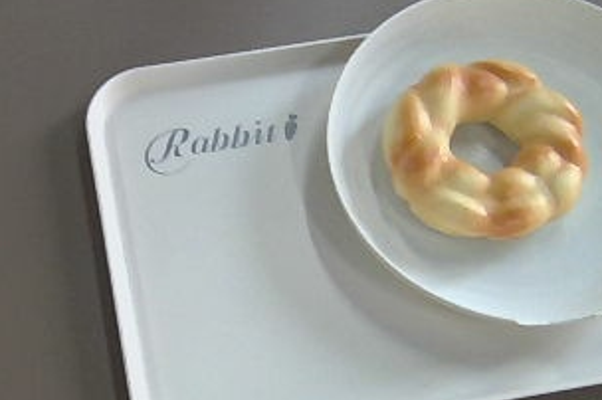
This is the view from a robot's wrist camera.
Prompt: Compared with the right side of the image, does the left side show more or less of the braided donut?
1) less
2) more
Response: 1

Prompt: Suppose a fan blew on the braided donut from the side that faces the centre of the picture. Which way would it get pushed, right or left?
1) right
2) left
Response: 1

